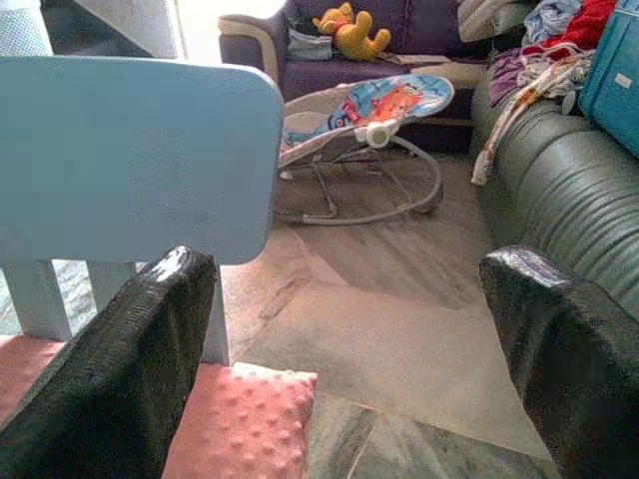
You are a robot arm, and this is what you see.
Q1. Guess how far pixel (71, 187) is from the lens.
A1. Roughly 36.8 cm.

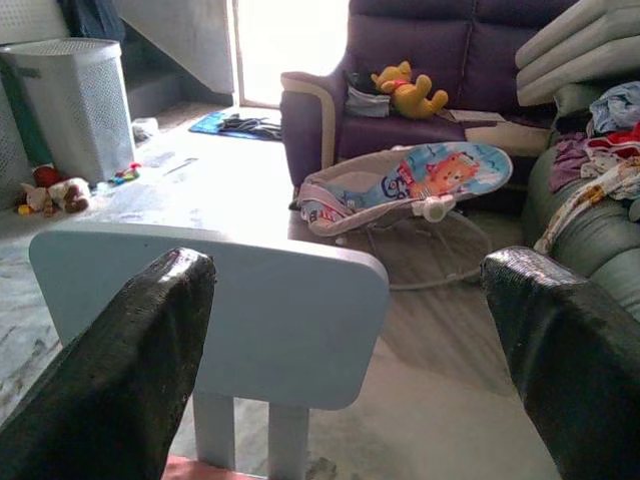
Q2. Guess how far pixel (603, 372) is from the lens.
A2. Roughly 6.3 cm.

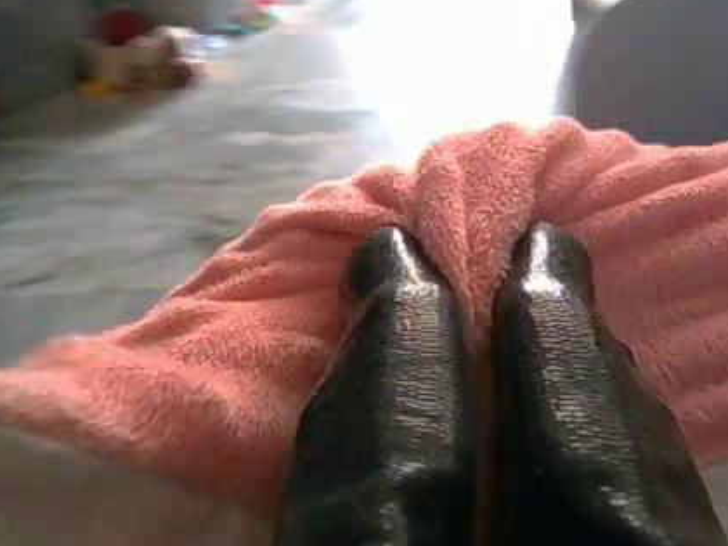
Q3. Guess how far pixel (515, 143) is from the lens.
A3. Roughly 10.6 cm.

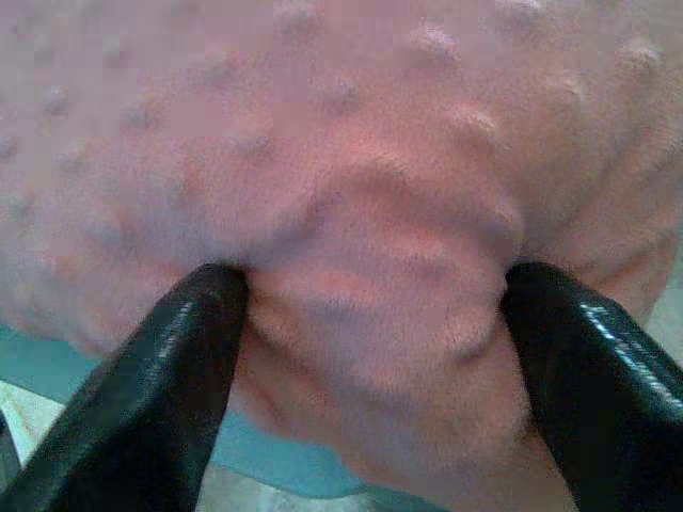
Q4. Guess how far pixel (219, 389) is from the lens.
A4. Roughly 7.9 cm.

